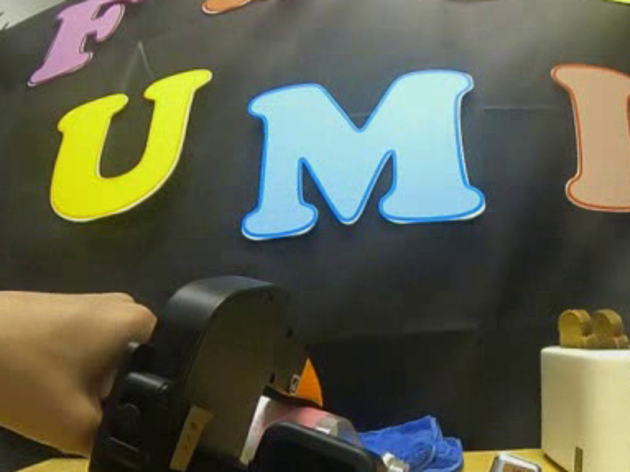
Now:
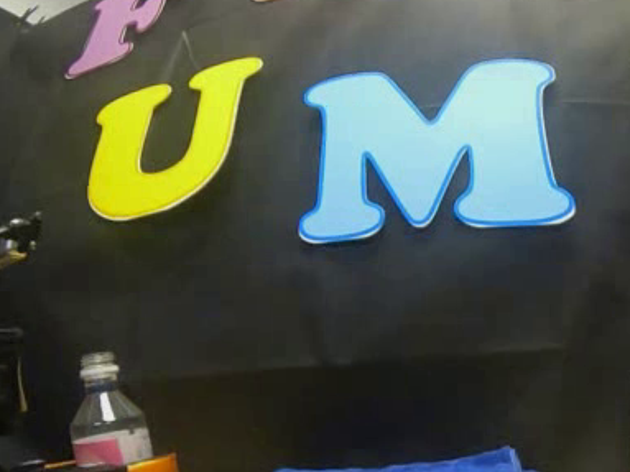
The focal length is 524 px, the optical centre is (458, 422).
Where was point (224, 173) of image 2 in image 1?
[175, 178]
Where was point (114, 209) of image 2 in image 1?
[75, 211]
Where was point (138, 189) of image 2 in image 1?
[98, 193]
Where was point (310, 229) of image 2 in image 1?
[251, 227]
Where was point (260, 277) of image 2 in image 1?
[206, 271]
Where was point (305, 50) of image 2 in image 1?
[250, 62]
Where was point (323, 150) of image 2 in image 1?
[264, 156]
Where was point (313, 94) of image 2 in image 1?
[256, 104]
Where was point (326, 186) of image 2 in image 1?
[266, 189]
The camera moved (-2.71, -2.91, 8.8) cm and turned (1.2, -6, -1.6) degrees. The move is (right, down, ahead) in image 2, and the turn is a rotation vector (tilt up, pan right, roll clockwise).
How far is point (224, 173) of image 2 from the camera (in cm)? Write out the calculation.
Match in image 1: (175, 178)
Lens distortion: too large to triangulate
Depth by eye ≈ 61.1 cm
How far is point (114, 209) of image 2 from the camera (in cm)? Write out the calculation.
Match in image 1: (75, 211)
Lens distortion: too large to triangulate
Depth by eye ≈ 60.4 cm
